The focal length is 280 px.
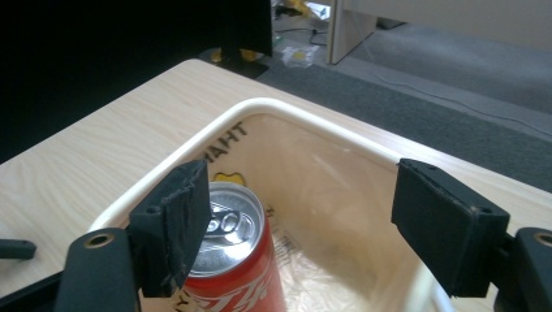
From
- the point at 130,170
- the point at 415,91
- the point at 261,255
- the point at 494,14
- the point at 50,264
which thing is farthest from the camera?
the point at 415,91

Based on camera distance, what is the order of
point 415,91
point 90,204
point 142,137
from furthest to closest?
point 415,91 → point 142,137 → point 90,204

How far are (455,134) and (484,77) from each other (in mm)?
577

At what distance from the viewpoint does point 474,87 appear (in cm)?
152.1

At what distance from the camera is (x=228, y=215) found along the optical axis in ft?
0.480

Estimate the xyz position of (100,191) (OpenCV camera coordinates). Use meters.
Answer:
(-0.216, 0.043, 0.349)

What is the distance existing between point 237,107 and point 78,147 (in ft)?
1.067

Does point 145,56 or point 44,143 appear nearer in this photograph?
point 44,143

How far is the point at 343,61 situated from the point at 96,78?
1335 mm

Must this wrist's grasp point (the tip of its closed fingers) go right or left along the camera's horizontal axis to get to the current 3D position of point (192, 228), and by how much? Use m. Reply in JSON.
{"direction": "left", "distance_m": 0.033}

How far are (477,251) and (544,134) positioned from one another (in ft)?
5.493

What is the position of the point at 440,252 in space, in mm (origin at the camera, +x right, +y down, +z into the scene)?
(44, 25, 75)

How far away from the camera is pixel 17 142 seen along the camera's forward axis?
2.998 ft

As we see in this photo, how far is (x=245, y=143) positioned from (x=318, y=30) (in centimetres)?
206.1

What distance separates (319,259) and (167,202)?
0.231m

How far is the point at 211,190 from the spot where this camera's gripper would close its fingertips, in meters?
0.063

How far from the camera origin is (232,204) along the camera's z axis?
0.492 ft

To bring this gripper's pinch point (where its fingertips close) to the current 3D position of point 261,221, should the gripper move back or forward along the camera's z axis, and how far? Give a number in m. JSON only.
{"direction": "forward", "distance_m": 0.030}

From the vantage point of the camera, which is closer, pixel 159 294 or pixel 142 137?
pixel 159 294

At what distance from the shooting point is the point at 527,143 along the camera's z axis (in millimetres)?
1233

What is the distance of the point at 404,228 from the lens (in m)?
0.091

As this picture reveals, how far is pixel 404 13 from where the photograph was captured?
1379mm

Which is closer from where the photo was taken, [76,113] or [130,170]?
[130,170]

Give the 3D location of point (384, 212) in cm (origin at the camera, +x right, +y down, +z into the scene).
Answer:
(7.9, 4.0, 20.3)

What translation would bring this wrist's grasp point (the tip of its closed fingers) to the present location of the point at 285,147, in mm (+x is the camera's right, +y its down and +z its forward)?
(0, -16, 117)

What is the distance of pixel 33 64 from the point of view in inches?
34.00

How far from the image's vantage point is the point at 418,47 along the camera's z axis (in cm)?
183.8
